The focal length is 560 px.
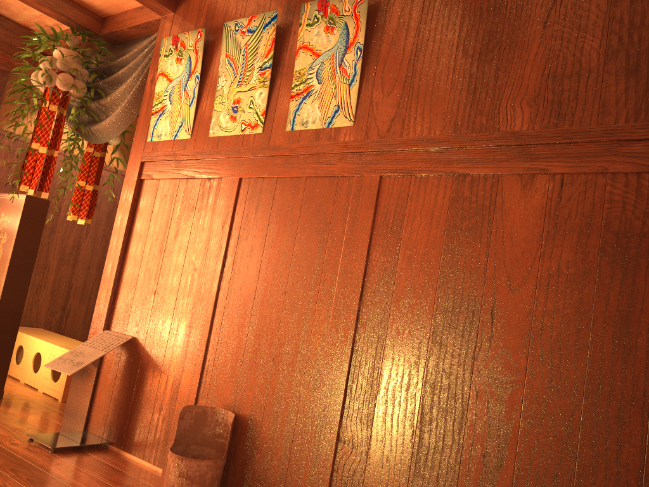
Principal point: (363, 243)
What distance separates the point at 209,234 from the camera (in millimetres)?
2736

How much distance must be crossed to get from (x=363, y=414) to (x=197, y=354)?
947mm

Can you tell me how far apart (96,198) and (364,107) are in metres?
3.14

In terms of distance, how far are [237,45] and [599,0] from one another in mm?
1720

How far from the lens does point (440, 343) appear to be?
6.38 ft

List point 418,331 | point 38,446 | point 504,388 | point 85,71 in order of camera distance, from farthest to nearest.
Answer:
point 85,71 → point 38,446 → point 418,331 → point 504,388

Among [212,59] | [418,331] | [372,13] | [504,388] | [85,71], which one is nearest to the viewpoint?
[504,388]

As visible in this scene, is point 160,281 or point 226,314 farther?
point 160,281

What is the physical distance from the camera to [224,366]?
2498 mm

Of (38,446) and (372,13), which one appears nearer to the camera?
(372,13)

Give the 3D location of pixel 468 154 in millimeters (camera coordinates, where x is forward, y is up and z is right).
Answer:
(2022, 321, 379)

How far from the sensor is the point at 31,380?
3.93 metres

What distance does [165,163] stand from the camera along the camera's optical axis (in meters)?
3.04

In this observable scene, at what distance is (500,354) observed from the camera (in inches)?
71.7

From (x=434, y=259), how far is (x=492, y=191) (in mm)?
314

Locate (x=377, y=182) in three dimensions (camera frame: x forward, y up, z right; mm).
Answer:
(2226, 243, 54)

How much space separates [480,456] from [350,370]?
0.58 m

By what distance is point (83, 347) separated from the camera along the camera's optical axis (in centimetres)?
288

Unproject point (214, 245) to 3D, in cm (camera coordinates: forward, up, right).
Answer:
(269, -1, -72)

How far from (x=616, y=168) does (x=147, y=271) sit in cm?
231

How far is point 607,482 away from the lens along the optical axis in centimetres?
158

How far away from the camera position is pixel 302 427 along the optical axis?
7.21 feet

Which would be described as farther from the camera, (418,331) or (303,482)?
(303,482)
